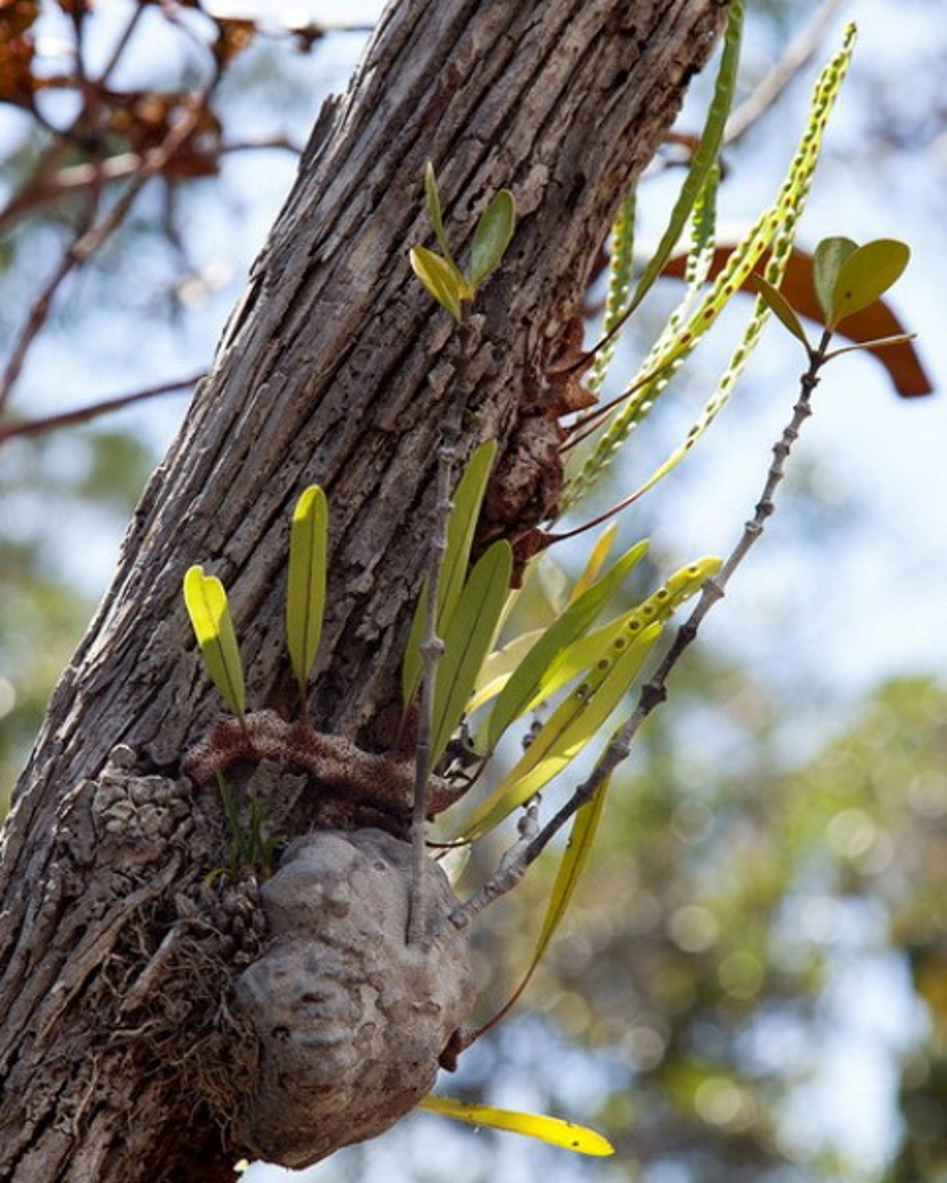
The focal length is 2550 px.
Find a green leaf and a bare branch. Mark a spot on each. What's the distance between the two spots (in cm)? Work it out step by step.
Green leaf: at (450, 560), depth ~ 79.1 cm
Bare branch: at (659, 677), depth ~ 77.9 cm
Offset in the image plane ~ 7.3 cm
Depth offset = 79.1 - 77.9 = 1.2 cm
Total distance = sqrt(offset in the image plane**2 + depth offset**2) = sqrt(7.3**2 + 1.2**2) = 7.4 cm
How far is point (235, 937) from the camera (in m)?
0.760
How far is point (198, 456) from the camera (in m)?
0.817
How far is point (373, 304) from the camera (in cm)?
81.9
